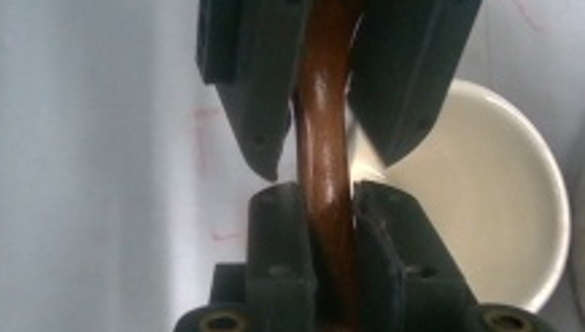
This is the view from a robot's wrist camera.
Work out how far the point at (357, 306) is from the camera's viewpoint. Tell me briefly.
Answer:
Its depth is about 90 mm.
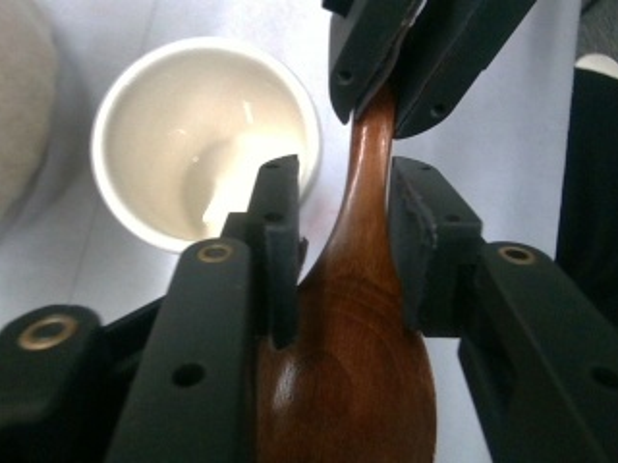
Work out how far the point at (306, 120) is from the camera's viewpoint. Tell me briefly.
Answer:
Its depth is about 118 mm.
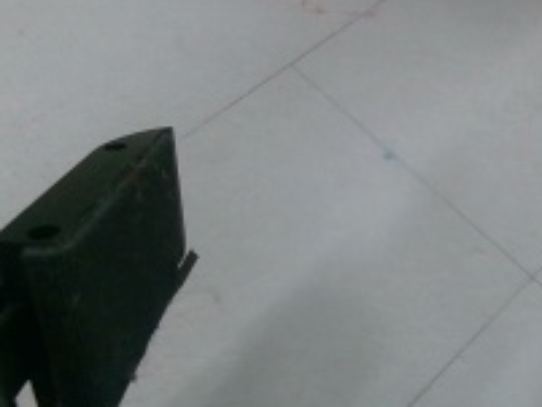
Work out how far the point at (510, 109) is from the camera's viewpoint. Tell me briefly.
Answer:
Its depth is about 165 mm.
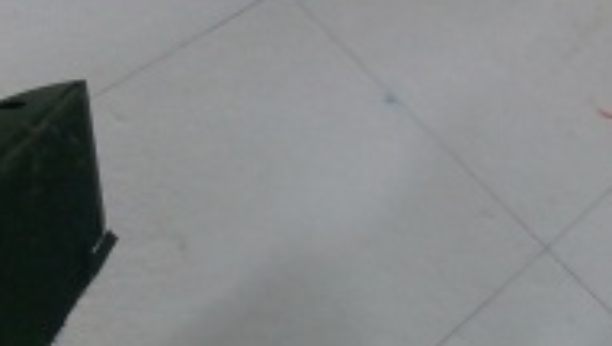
Work out how far the point at (283, 328) is from the camera's viewpoint. Tell me briefly.
Answer:
Its depth is about 140 mm.
